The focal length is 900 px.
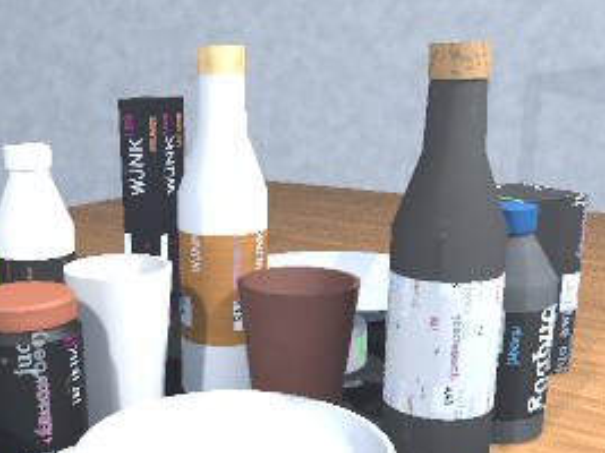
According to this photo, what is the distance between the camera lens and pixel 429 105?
1.560 feet

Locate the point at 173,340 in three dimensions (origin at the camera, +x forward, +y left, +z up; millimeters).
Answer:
(728, 106, -94)

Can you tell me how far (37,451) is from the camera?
46.5cm

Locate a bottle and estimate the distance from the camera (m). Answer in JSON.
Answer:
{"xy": [447, 284], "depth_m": 0.467}

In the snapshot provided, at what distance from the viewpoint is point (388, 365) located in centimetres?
49.8

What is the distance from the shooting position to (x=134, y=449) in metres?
0.471

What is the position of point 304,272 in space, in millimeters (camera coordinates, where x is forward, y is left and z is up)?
(591, -1, -31)

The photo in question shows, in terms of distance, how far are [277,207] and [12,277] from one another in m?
0.816

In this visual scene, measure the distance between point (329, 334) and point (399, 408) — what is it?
0.218 ft

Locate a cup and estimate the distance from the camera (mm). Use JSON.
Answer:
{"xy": [297, 329], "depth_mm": 526}

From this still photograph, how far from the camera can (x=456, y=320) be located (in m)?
0.471

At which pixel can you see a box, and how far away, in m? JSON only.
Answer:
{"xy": [152, 177], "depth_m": 0.761}

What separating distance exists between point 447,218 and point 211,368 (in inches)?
8.26

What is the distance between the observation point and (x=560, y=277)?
0.650 metres

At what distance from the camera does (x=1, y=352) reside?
0.453 metres

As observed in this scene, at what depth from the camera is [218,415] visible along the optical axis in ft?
1.654
